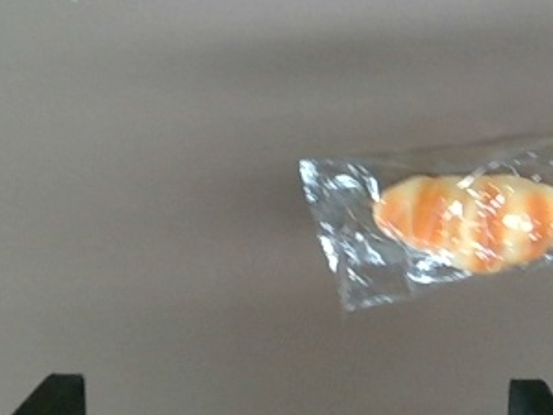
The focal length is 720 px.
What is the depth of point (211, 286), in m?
0.494
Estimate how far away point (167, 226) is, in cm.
48.4
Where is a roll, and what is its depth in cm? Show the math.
Position in the image: (472, 219)
Endpoints: (477, 175), (483, 273)
Apparent size = √((483 − 477)² + (273 − 175)²) = 98 px
True size ≈ 6.2 cm
Depth = focal length × true size / apparent size = 720 × 6.2 / 98 = 45.6 cm
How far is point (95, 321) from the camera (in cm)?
50.4
